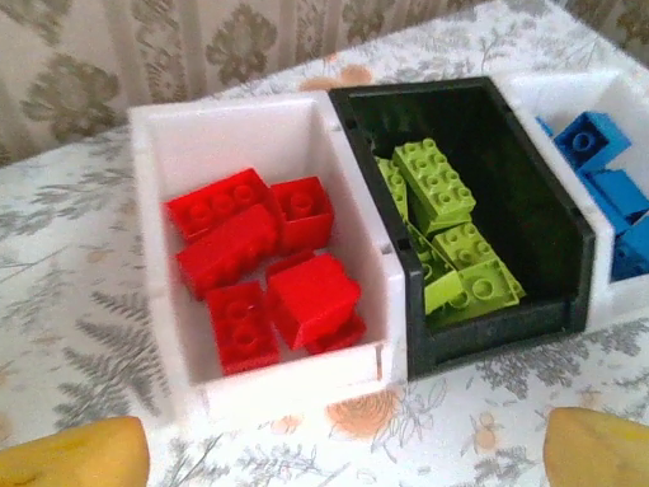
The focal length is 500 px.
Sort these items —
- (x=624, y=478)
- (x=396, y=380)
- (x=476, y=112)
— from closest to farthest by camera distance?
(x=624, y=478) < (x=396, y=380) < (x=476, y=112)

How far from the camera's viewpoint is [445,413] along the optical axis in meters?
0.289

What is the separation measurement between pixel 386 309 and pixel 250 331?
0.079 m

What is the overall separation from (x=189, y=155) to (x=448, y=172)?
174 mm

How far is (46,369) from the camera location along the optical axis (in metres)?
0.277

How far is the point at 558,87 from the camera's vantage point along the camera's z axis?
14.37 inches

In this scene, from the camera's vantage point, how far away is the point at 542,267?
311mm

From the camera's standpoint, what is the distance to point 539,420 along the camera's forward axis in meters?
0.293

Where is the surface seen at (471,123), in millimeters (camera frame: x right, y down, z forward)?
(107, -87, 359)

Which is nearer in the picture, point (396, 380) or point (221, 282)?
point (396, 380)

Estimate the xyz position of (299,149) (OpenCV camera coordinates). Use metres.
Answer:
(-0.017, -0.062, 0.330)

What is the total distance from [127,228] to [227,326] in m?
0.111

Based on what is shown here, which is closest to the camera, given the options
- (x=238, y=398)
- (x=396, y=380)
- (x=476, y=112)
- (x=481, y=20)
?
(x=238, y=398)

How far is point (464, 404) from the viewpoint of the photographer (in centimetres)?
29.3

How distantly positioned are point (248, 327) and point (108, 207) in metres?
0.143

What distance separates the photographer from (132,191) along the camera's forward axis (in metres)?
0.353

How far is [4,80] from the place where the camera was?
1.073 feet

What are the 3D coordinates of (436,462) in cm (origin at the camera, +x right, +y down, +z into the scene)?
(6.3, 12.3, 27.3)

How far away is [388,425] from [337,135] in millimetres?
172

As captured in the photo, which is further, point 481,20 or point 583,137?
point 481,20

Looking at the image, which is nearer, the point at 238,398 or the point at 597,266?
the point at 238,398

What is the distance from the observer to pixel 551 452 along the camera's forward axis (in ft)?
0.295

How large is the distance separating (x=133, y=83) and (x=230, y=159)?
5.03 inches
